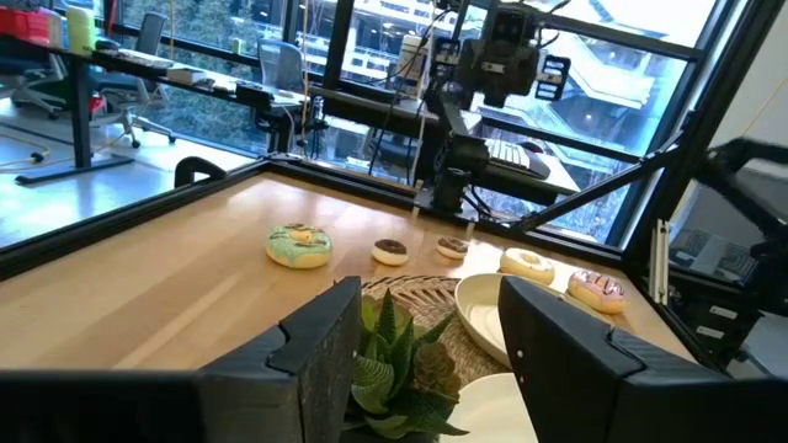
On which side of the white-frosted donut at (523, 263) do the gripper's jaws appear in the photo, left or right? Left.
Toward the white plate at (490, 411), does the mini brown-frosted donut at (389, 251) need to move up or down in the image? Down.
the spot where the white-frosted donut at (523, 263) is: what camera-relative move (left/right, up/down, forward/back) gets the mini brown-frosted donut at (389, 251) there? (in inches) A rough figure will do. 6 in to the right, then 0 in down, then 4 in back.
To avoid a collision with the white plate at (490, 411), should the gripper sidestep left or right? Left.
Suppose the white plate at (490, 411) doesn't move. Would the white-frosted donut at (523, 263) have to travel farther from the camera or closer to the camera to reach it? Closer.
